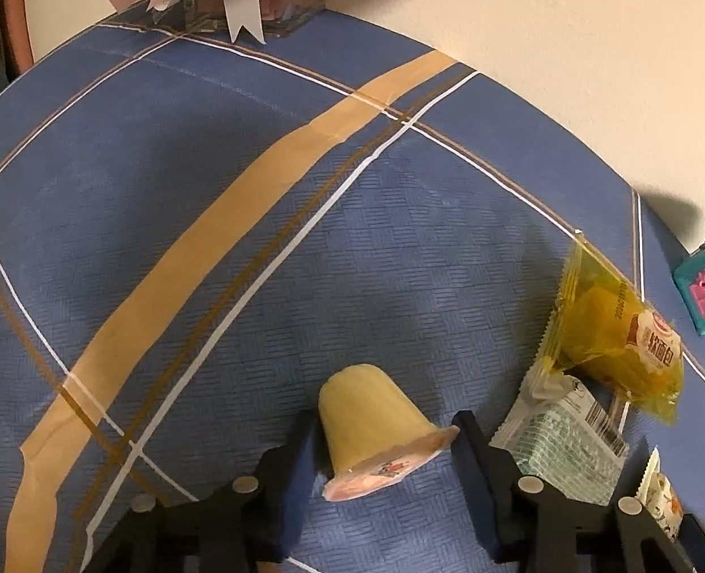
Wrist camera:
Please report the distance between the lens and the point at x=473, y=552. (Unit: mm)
102 millimetres or so.

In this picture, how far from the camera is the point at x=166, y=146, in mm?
It's about 161 millimetres away.

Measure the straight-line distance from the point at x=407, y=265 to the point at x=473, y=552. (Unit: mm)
126 millimetres

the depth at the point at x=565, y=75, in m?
Roughly 0.227 metres.

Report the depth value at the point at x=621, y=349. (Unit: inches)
I'd say 4.4 inches.

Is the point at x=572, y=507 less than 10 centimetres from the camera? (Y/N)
Y

